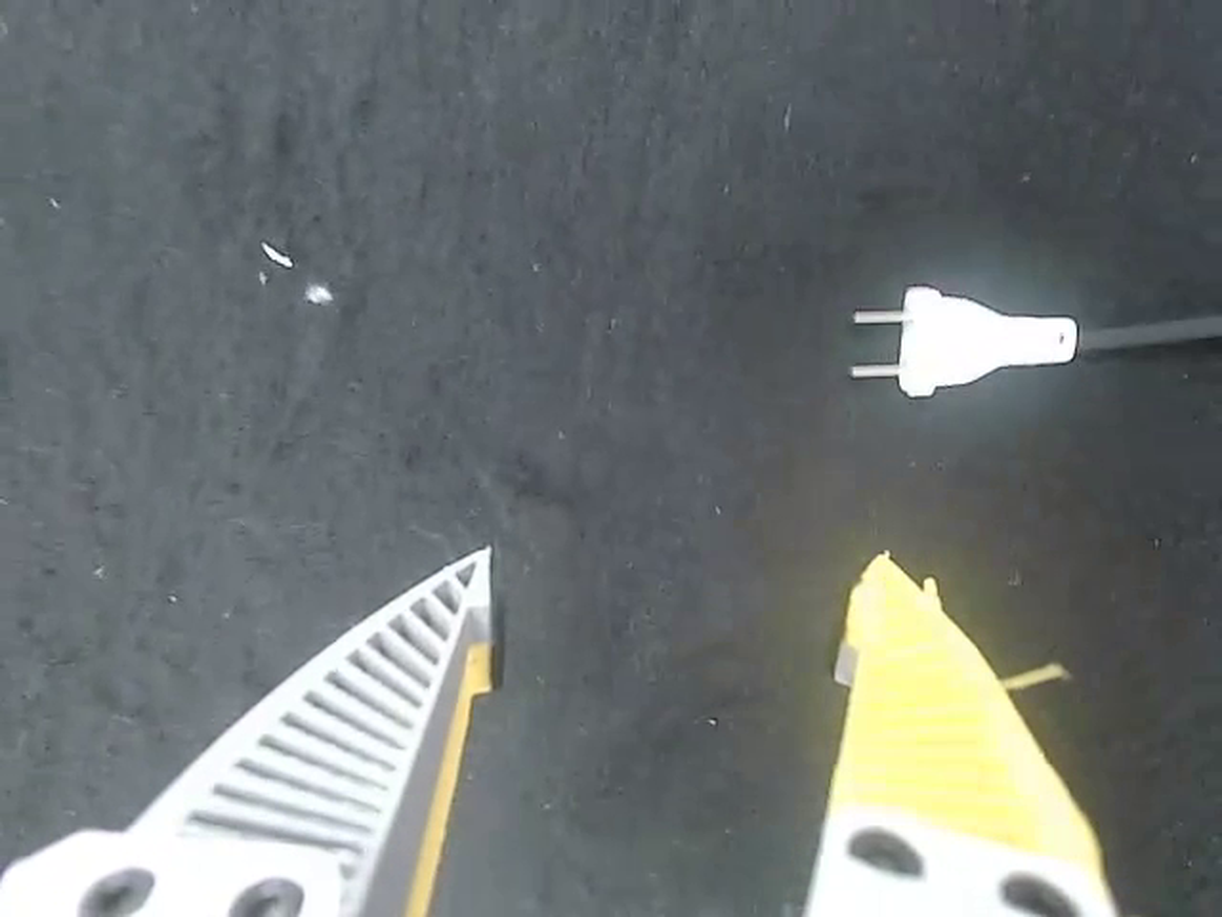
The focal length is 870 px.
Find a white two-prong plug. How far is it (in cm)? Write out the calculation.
Pixel: (951, 339)
Edges: (899, 341), (1076, 347)
Size in pixels = sqrt((1076 - 899)^2 + (347 - 341)^2) = 177 px
Real size ≈ 4.1 cm
Distance = focal length * real size / size in pixels = 870 * 4.1 / 177 = 20.2 cm
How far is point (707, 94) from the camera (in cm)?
19.3
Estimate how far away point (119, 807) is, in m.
0.239
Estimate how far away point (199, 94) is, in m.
0.196
